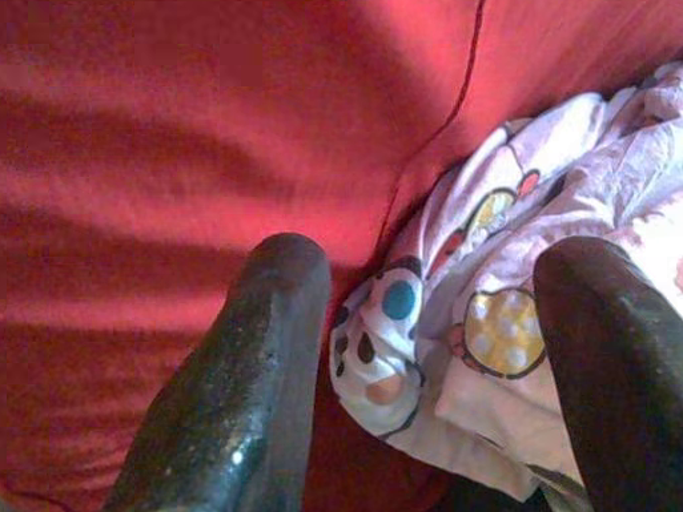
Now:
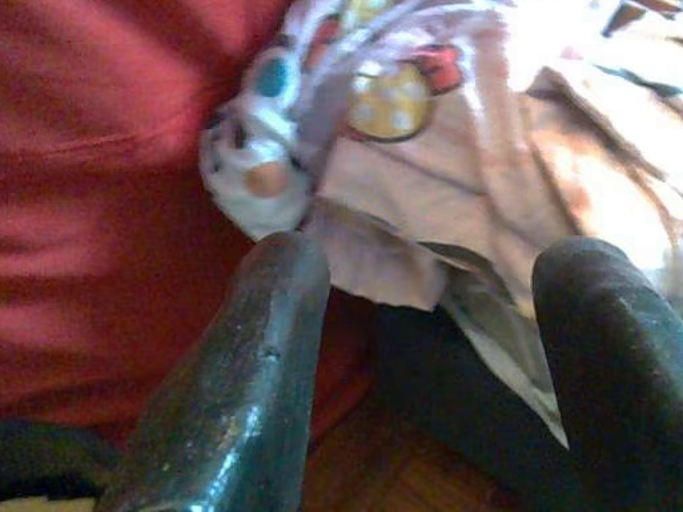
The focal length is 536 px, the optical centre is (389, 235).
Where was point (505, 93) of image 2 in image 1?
hidden
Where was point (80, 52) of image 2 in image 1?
hidden
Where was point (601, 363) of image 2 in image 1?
on the gripper
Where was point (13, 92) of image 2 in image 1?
hidden
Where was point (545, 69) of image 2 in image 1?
hidden
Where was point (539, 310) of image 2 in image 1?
on the gripper
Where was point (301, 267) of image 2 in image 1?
on the gripper
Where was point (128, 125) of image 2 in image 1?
hidden
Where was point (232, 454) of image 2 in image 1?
on the gripper
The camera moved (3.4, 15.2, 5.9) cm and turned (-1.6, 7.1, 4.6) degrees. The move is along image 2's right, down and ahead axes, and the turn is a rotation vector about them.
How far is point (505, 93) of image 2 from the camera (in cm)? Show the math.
In image 1: hidden, so can't triangulate
Depth ≈ 31.6 cm
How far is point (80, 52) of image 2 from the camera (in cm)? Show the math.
In image 1: hidden, so can't triangulate
Depth ≈ 25.4 cm
